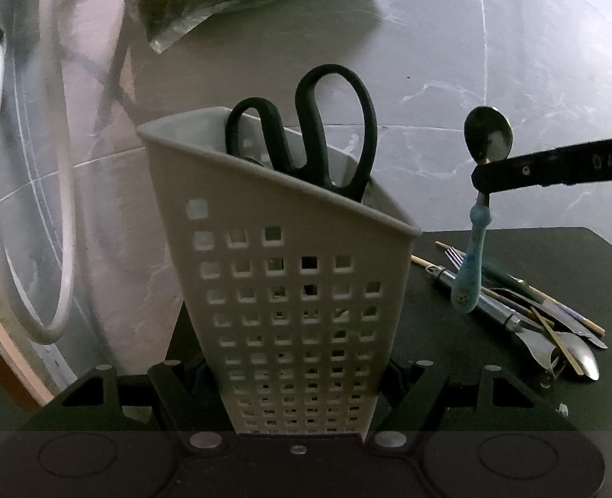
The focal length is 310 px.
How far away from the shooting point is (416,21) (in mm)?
271

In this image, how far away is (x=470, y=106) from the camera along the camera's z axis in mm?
323

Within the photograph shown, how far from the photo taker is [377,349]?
3.84 inches

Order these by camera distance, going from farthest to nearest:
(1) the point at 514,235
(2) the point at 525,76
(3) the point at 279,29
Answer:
1. (1) the point at 514,235
2. (2) the point at 525,76
3. (3) the point at 279,29

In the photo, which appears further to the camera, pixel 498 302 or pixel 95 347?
pixel 95 347

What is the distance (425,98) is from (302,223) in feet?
1.068

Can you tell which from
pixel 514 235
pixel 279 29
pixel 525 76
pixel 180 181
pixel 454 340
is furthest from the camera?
pixel 514 235

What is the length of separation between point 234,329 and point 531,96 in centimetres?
46.9

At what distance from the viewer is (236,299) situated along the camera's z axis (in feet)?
0.284

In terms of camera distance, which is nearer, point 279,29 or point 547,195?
point 279,29

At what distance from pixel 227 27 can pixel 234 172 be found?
11.57 inches

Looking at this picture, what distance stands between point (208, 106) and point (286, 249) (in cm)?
28.6

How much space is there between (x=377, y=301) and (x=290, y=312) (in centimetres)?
2.5

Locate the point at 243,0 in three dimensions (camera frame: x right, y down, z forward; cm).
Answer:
(-4.8, -20.2, 19.2)

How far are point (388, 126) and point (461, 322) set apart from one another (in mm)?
222

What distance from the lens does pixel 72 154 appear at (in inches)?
11.65

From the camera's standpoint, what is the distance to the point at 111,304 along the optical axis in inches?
15.81

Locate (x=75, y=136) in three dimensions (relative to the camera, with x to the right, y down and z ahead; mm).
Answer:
(-274, -141, 286)

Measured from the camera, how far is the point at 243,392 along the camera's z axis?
0.106 m

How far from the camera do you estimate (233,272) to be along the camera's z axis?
0.082m

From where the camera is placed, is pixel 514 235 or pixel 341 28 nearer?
pixel 341 28

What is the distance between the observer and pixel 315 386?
10.7cm

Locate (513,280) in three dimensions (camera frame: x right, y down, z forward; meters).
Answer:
(0.205, 0.028, 0.263)
